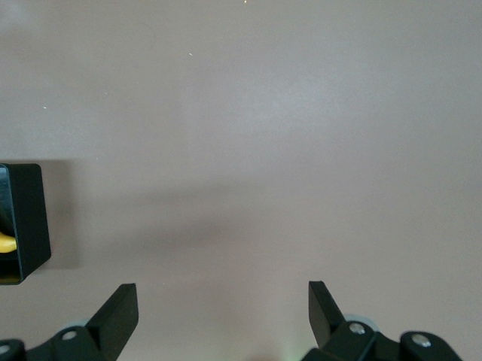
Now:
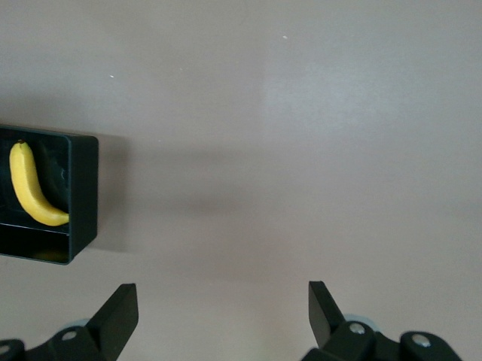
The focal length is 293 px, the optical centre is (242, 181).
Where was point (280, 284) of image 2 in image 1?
[228, 274]
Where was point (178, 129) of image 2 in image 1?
[112, 146]
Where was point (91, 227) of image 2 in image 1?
[43, 249]
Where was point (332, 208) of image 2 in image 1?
[260, 196]
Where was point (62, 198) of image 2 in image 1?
[13, 226]
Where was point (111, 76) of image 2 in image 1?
[44, 108]
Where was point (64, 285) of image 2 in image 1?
[25, 312]
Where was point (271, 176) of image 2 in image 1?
[201, 175]
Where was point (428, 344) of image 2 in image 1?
on the gripper
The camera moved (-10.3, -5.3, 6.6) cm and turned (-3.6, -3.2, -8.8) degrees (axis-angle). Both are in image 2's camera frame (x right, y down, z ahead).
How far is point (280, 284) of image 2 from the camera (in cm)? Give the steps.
Match in image 1: (228, 274)
Lens distortion: small
Without the rotation = (228, 274) rotated by (3.6, 3.2, 8.8) degrees = (232, 252)
Parallax in x = 232 - 280 = -48 px
Pixels from centre = 232 - 242 = -10 px
Depth = (focal length · move right - pixels from centre · move ahead) / parallax = (293 · (-10.3) - (-10) · 6.6) / (-48) = (-3017.9 - (-66)) / (-48) = -2951.9 / (-48) = 61.5 cm
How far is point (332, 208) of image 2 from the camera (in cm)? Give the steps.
Match in image 1: (260, 196)
Lens distortion: small
Without the rotation = (260, 196) rotated by (3.6, 3.2, 8.8) degrees = (275, 182)
Parallax in x = 275 - 332 = -57 px
Pixels from centre = 275 - 242 = 33 px
Depth = (focal length · move right - pixels from centre · move ahead) / parallax = (293 · (-10.3) - 33 · 6.6) / (-57) = (-3017.9 - 217.8) / (-57) = -3235.7 / (-57) = 56.8 cm
